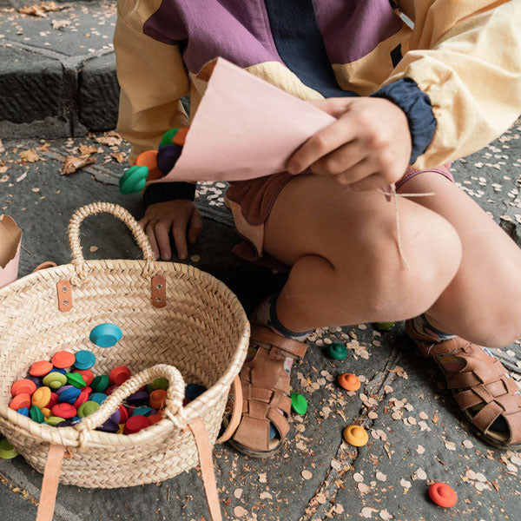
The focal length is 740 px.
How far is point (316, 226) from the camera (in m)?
0.77
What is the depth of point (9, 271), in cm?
80.9
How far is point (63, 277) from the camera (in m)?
0.81
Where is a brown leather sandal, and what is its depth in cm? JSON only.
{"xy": [266, 393], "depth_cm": 82.1}
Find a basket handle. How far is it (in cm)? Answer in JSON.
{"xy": [133, 387], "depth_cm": 68.6}
